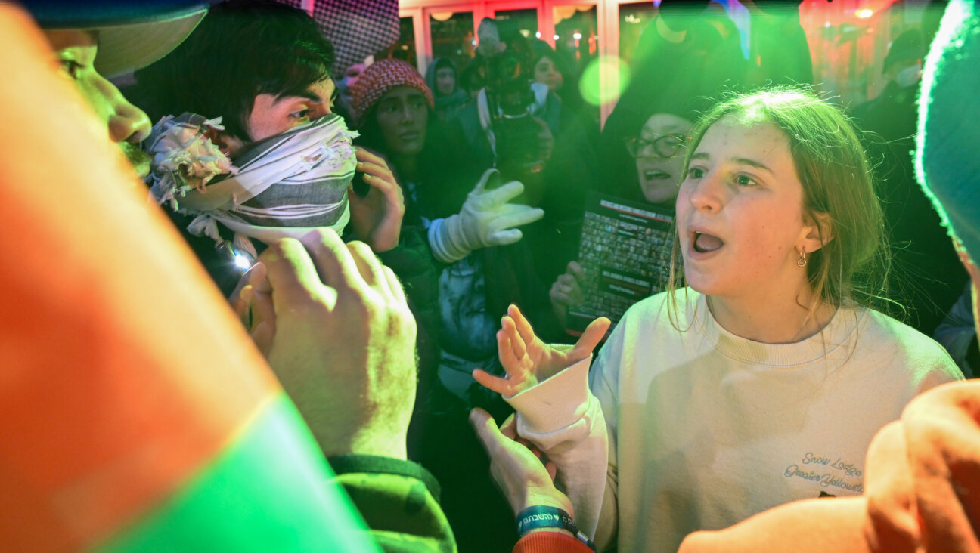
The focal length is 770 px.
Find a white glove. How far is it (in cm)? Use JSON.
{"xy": [481, 221], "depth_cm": 135.0}
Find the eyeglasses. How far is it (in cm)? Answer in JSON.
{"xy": [658, 144], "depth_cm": 139.8}
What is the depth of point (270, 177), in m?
0.97
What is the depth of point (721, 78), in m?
1.37
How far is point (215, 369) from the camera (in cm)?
41.5
